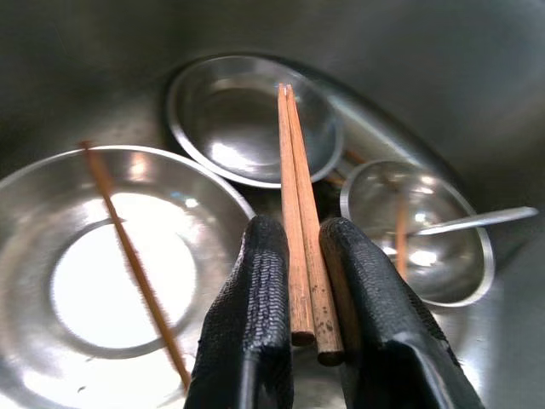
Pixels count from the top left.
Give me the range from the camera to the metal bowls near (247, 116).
~15.4 inches
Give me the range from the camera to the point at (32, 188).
~9.3 inches
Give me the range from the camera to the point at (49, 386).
~8.1 inches
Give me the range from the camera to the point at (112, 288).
~9.7 inches
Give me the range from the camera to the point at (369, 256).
~2.9 inches
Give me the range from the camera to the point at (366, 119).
~17.2 inches
